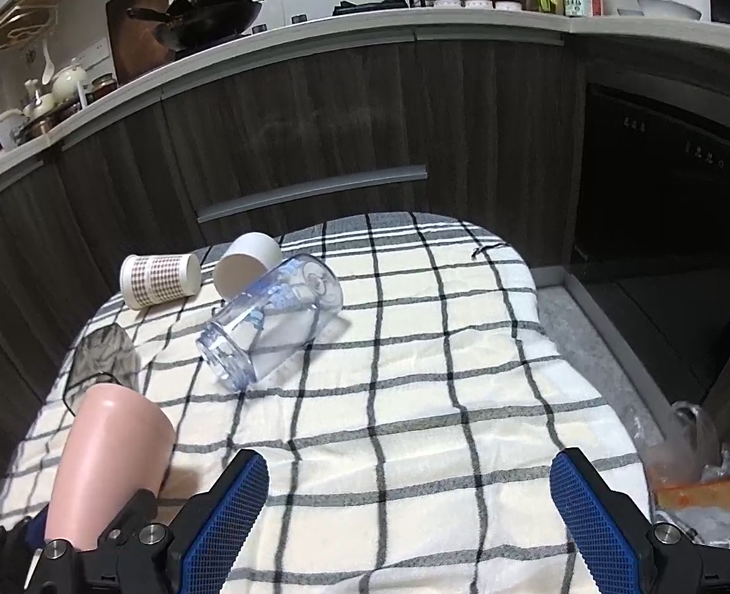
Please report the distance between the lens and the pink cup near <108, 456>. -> Looks like 16.5 cm.
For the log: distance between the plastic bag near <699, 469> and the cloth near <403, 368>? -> That's roughly 58.8 cm.
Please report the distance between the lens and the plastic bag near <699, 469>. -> Around 42.3 cm.
